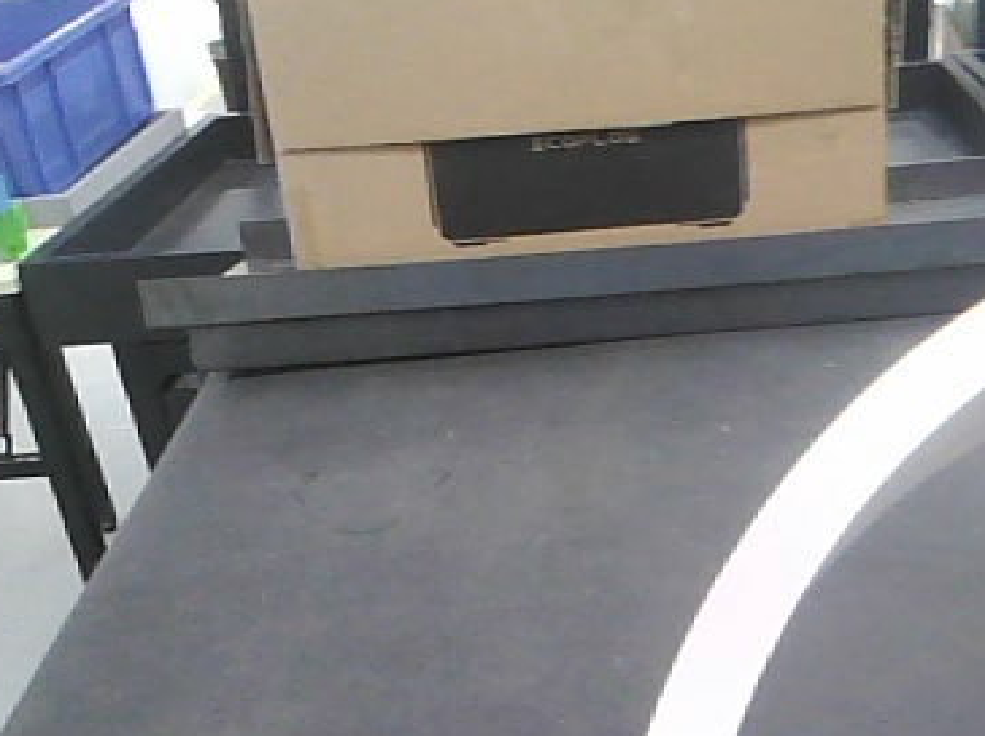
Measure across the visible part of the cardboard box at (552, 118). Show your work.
True size ≈ 46.2 cm
Edges: (271, 118), (886, 118)
Size in pixels = 886 - 271 = 615 px
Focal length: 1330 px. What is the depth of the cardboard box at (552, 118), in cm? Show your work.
Distance from the camera = focal length × true size / size in pixels = 1330 × 46.2 / 615 = 99.9 cm
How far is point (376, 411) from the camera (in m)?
1.004
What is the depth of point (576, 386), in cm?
101.0
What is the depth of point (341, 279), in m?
1.039
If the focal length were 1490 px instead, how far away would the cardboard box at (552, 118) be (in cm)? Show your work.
Distance from the camera = focal length × true size / size in pixels = 1490 × 46.2 / 615 = 111.9 cm
